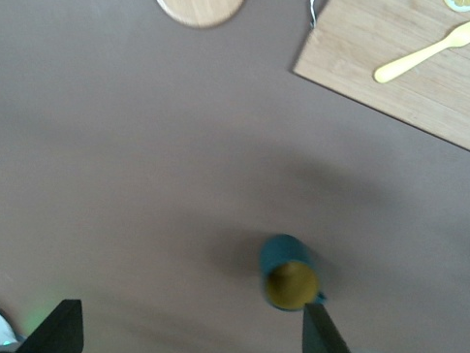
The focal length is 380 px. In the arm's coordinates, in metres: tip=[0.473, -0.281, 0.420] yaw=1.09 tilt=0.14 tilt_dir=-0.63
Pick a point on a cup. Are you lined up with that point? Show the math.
Cup: pixel (290, 273)
Going straight down, the gripper lands at: (215, 159)
Error right in the picture ≈ 0.113 m
Error up in the picture ≈ -0.179 m
Picture right, in the arm's axes = (cos(yaw), sin(yaw)) = (cos(1.09), sin(1.09)) = (0.462, 0.887)
Picture up, in the arm's axes = (-sin(yaw), cos(yaw)) = (-0.887, 0.462)
Move = error right * picture right + error up * picture up = 0.113 * (0.462, 0.887) + (-0.179) * (-0.887, 0.462) = (0.211, 0.018) m
Target = tip + move = (0.473, -0.281) + (0.211, 0.018) = (0.684, -0.263) m
Distance to move = sqrt(0.211^2 + 0.018^2) = 0.212 m
Lined up (within 0.02 m)? 0.212 >= 0.02, so no
